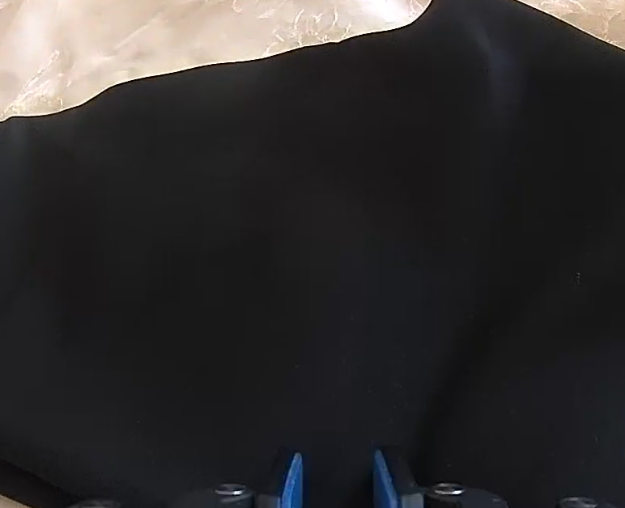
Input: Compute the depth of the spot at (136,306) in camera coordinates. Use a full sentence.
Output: In this image, the depth of the spot at (136,306) is roughly 19.8 centimetres.
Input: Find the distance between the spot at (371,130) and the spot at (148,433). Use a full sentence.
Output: The 3D distance between the spot at (371,130) and the spot at (148,433) comes to 11.8 centimetres.
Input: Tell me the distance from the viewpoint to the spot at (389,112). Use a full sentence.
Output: The distance from the camera to the spot at (389,112) is 19.0 centimetres.
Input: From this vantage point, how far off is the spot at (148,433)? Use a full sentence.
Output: The spot at (148,433) has a depth from the camera of 17.5 centimetres.
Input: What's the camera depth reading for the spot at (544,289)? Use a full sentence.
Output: The picture puts the spot at (544,289) at a depth of 16.1 centimetres.
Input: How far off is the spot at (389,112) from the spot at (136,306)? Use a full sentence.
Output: In the real scene, the spot at (136,306) and the spot at (389,112) are separated by 10.5 centimetres, point to point.
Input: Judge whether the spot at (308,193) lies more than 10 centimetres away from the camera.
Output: Yep
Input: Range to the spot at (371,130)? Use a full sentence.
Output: In this image, the depth of the spot at (371,130) is roughly 19.1 centimetres.
